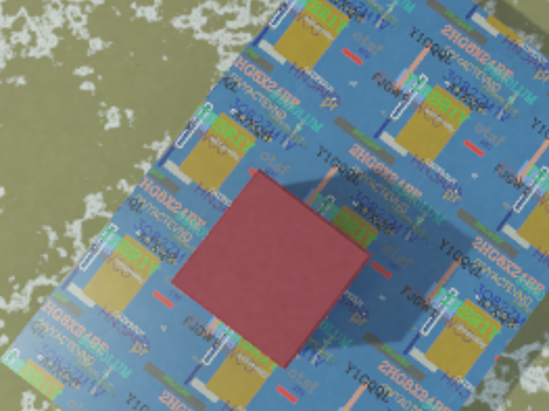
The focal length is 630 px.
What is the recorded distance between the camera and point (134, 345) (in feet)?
0.90

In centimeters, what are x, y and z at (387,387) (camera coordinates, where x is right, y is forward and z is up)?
(4.7, 25.9, -7.6)

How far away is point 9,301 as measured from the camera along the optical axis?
1.048 feet

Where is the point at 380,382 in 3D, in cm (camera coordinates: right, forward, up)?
(4.5, 26.0, -7.5)

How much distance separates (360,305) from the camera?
26.4cm

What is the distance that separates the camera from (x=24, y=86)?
32.9cm

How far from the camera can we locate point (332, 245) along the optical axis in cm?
21.8

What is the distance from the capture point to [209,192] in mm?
278

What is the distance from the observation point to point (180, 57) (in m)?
0.32

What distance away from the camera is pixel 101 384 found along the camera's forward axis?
0.28 metres
